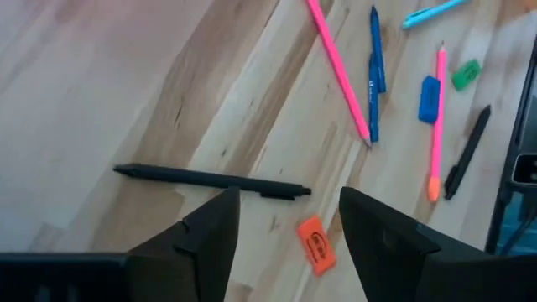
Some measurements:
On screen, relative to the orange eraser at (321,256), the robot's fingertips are higher.
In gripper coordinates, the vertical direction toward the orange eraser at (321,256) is down.
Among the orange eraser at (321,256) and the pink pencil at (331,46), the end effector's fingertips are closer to the orange eraser.
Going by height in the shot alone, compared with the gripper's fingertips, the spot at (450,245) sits lower.
